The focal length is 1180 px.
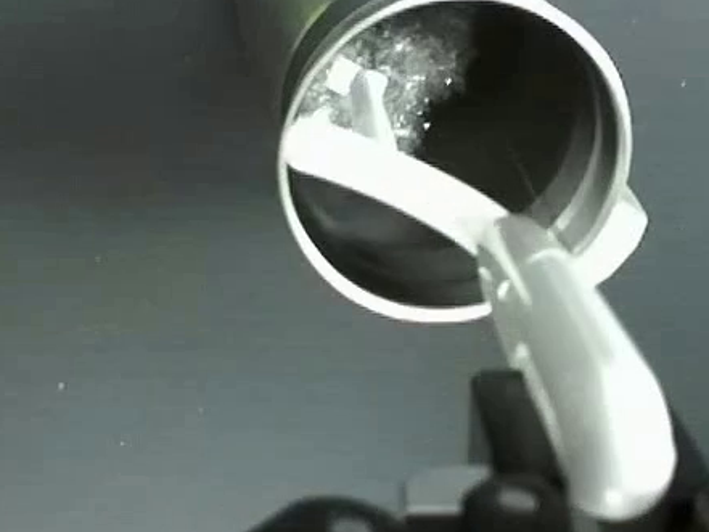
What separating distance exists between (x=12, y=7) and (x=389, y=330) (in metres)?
0.224

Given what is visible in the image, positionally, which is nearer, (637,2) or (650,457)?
(650,457)

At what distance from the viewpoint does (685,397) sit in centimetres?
61.1

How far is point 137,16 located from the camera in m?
0.487

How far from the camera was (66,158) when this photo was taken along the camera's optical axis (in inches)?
20.12

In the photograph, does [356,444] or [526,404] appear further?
[356,444]

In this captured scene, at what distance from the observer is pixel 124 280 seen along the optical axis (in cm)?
54.3

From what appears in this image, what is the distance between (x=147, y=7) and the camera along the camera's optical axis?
48.6 centimetres

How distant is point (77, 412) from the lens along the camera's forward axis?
573 mm

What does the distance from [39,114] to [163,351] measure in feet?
0.420

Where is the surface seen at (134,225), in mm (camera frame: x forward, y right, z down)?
(530, -99, -18)

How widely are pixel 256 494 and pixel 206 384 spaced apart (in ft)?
0.242

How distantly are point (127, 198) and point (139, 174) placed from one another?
0.041ft

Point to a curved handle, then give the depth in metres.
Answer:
(577, 367), 0.152 metres

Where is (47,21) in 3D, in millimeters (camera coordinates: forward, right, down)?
(483, -124, -98)

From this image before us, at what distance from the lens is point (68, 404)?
0.571 meters

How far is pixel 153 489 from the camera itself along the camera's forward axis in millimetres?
600
